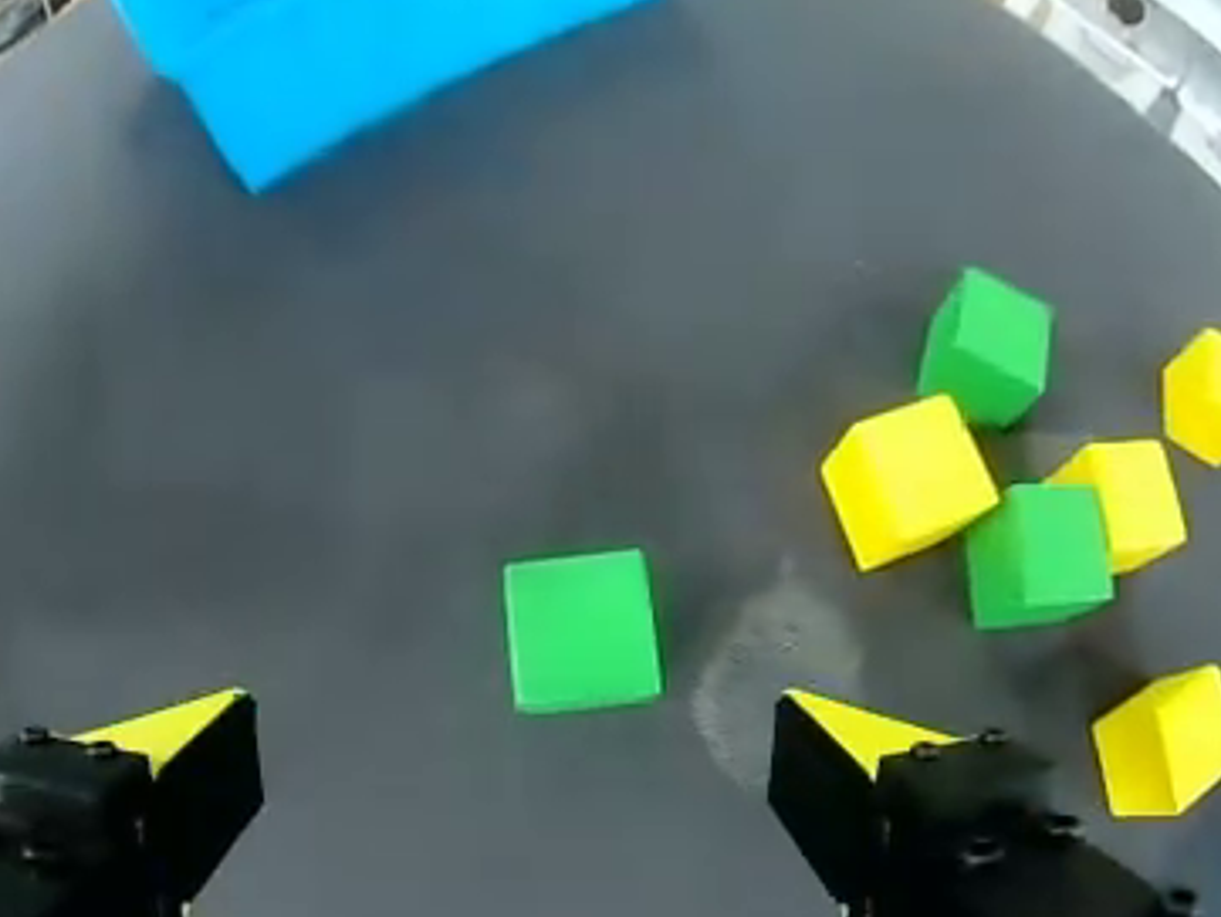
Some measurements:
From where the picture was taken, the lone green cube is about 13.2 centimeters away.
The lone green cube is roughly 2.8 centimeters across.
